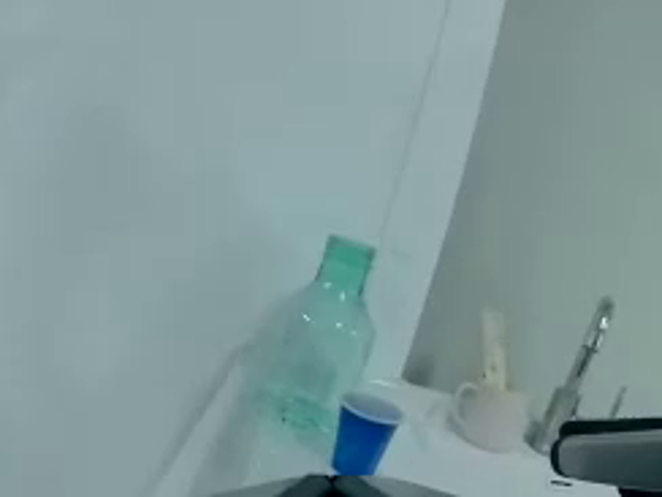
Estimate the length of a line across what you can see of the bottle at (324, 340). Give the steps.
Physical size ≈ 12.5 cm
Opposite edges: (277, 318), (368, 360)
Apparent size = √((368 − 277)² + (360 − 318)²) = 100 px
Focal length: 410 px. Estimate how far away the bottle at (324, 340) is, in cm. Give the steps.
Distance from the camera = focal length × physical size / apparent size = 410 × 12.5 / 100 = 51.2 cm
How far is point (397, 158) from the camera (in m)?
0.623
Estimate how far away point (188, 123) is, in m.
0.631
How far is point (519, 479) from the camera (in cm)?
49.1
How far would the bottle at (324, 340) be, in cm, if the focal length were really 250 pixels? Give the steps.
Distance from the camera = focal length × physical size / apparent size = 250 × 12.5 / 100 = 31.2 cm
